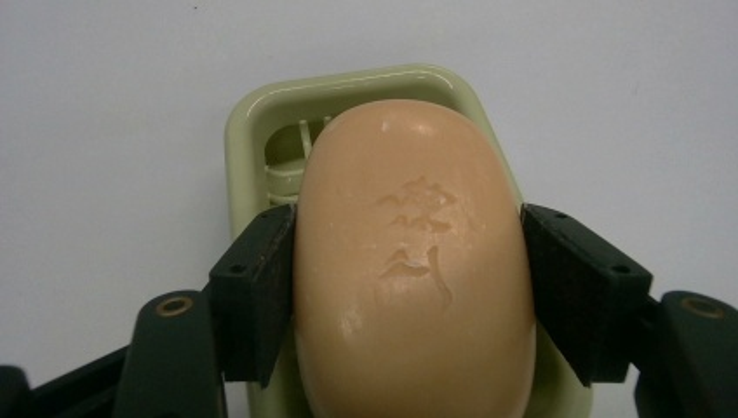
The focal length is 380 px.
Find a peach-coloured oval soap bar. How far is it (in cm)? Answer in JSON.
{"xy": [416, 321], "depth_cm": 7.0}
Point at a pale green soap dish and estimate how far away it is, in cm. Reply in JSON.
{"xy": [281, 117], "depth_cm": 12.8}
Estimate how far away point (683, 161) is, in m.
0.16
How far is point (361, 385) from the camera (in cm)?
6.9
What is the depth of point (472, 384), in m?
0.07
